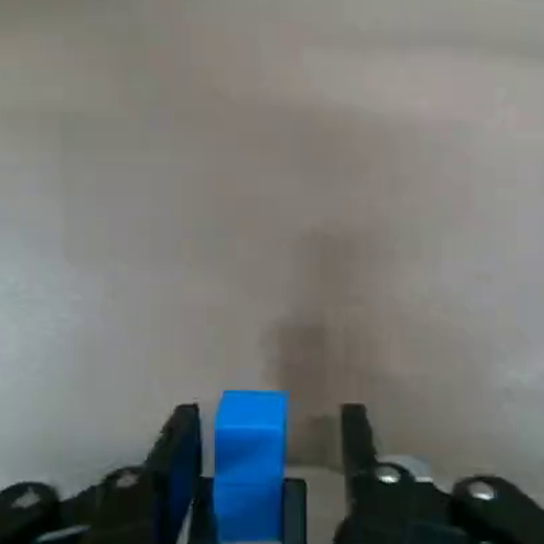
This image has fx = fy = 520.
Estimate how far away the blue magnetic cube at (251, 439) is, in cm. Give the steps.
Real size ≈ 2.2 cm
Opposite edges: (251, 392), (251, 483)
Apparent size = 483 - 392 = 91 px
Depth = focal length * real size / apparent size = 520 * 2.2 / 91 = 12.6 cm
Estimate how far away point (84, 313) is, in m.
0.18
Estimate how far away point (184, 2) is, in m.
0.15
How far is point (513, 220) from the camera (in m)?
0.16
